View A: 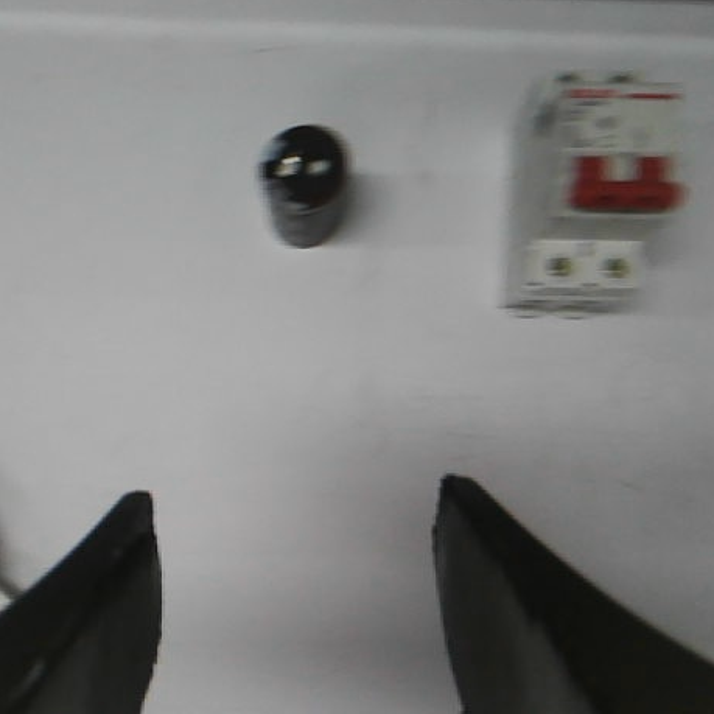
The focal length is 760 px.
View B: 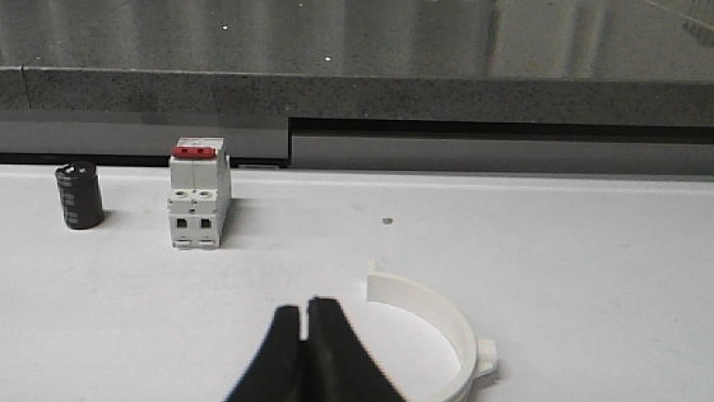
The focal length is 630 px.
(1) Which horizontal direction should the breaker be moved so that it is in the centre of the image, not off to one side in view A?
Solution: left
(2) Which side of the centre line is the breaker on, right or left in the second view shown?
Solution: left
